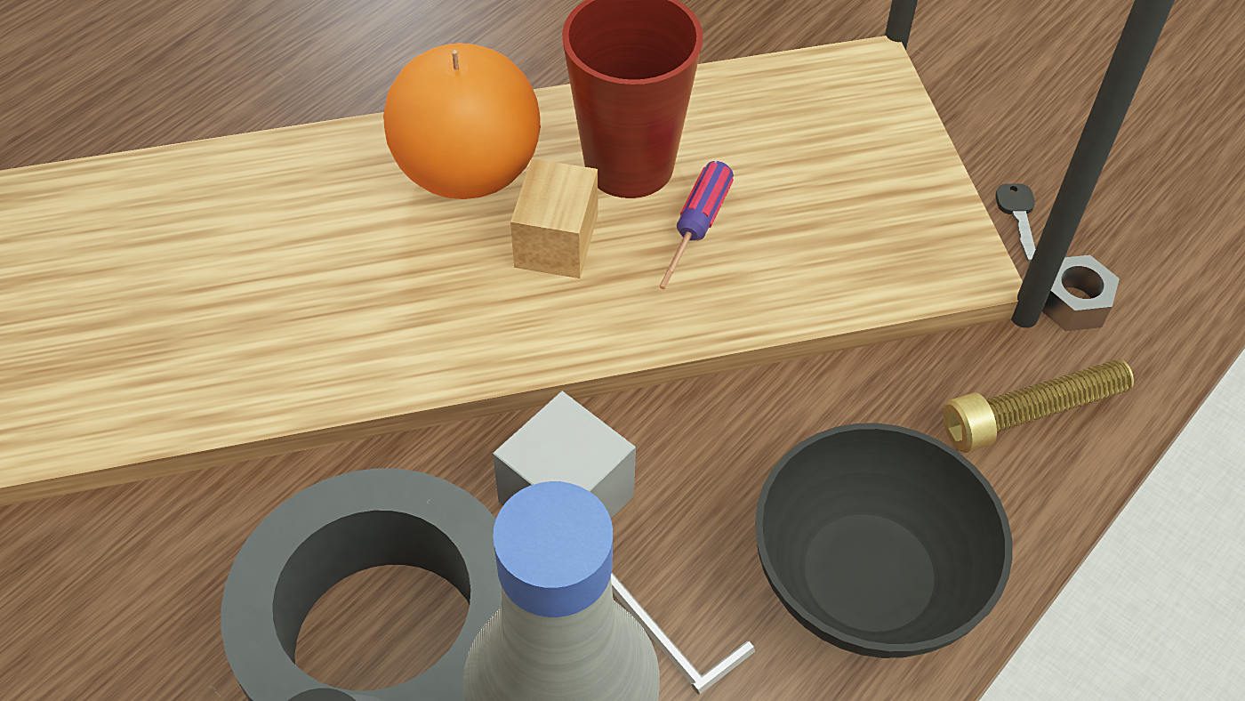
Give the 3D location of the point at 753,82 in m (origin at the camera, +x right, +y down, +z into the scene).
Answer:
(0.071, -0.145, 0.752)

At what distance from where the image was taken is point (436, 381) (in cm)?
63.6

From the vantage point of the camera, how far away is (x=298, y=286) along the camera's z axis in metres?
0.667

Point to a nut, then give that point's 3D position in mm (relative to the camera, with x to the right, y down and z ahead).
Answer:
(1088, 282), at (229, -33, 683)

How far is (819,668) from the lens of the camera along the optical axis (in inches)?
22.55

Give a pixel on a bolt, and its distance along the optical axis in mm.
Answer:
[1030, 403], 629 mm

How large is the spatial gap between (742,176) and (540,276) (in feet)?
0.398

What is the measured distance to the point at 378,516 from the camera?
563mm

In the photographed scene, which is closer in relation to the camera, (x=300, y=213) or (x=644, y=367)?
(x=644, y=367)

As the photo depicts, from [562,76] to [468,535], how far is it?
1.039 feet

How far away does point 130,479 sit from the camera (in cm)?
61.8

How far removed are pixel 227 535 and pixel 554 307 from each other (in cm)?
18.1

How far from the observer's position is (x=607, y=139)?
0.664 m

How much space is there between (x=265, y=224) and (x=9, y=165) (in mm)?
154

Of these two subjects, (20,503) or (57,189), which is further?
(57,189)

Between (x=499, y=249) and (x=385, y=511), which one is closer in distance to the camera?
(x=385, y=511)

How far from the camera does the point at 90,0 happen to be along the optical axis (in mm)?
804

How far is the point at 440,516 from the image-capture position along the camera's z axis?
557mm

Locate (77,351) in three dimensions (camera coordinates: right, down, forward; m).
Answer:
(-0.252, 0.001, 0.643)
